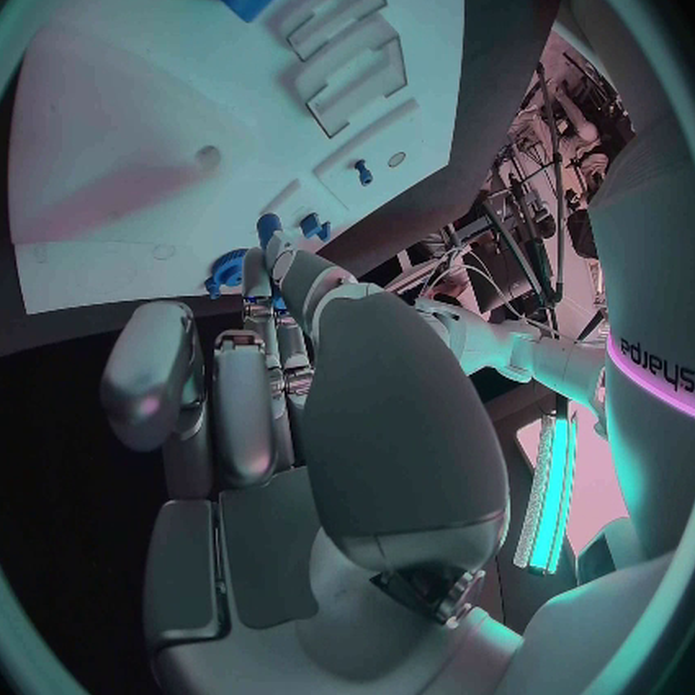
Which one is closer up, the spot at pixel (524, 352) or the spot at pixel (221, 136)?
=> the spot at pixel (221, 136)
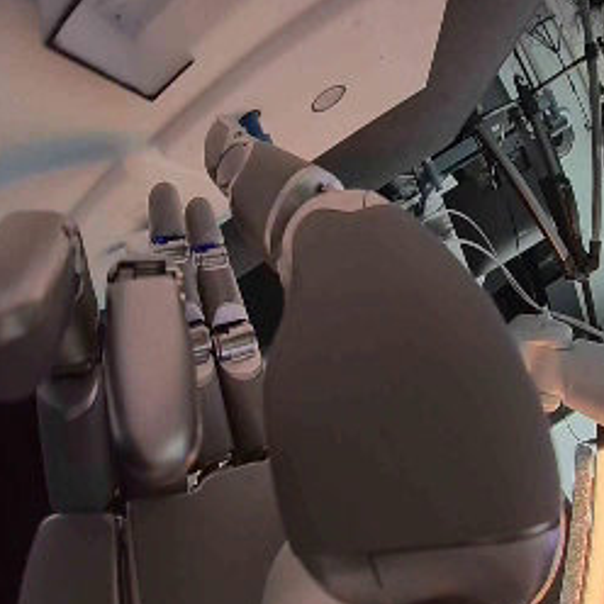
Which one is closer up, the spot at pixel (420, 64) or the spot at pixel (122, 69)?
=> the spot at pixel (122, 69)
